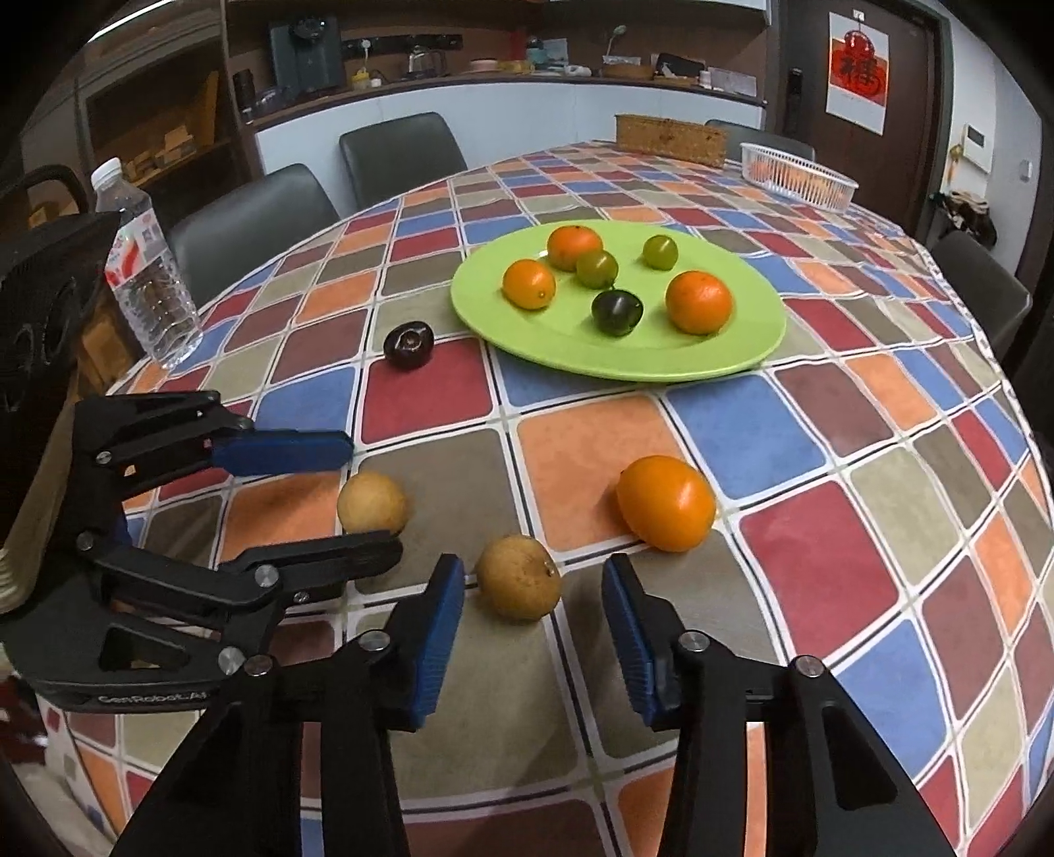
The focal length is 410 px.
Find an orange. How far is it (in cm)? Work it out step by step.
Pixel: (667, 504)
Endpoints: (640, 538), (690, 466)
Apparent size = √((690 − 640)² + (538 − 466)²) = 88 px
Physical size ≈ 3.0 cm
Distance from the camera = focal length × physical size / apparent size = 410 × 3.0 / 88 = 14.0 cm
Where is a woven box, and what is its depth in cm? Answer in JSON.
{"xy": [686, 141], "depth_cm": 64.8}
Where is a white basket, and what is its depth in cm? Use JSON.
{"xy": [784, 174], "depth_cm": 51.6}
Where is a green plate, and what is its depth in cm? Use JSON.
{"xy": [561, 337], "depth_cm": 20.9}
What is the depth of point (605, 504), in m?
0.157
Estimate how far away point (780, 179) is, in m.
0.533
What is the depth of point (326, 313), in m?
0.278
